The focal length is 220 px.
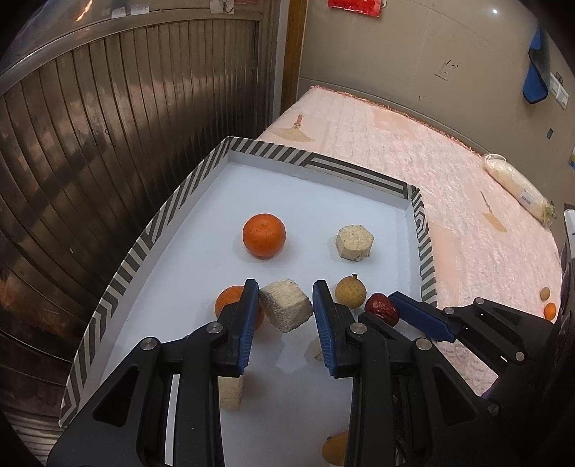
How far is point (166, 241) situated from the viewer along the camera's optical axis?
171mm

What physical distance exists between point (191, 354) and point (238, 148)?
21.9 cm

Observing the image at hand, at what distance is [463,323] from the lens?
0.095 meters

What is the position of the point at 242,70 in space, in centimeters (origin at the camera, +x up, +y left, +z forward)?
(37.8, 9.6, 39.9)

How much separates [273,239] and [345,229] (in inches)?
2.51

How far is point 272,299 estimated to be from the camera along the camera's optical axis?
0.113 meters

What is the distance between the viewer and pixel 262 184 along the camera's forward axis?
9.07 inches

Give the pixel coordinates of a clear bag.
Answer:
[518, 189]

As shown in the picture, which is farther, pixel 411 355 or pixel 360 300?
pixel 360 300

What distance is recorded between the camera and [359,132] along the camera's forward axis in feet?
1.139

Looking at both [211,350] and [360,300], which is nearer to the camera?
[211,350]

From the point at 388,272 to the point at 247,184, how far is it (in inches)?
6.51

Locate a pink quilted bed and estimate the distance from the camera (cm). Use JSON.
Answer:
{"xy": [449, 187], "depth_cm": 28.4}

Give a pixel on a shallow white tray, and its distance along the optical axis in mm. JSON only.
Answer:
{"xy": [230, 165], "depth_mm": 245}

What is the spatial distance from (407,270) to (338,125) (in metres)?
0.286

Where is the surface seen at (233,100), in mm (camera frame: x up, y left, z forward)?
(303, 115, 426)

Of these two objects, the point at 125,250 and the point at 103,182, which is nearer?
the point at 103,182

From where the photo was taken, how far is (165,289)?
15.2 centimetres

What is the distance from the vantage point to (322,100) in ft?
1.426

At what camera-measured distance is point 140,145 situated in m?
0.245
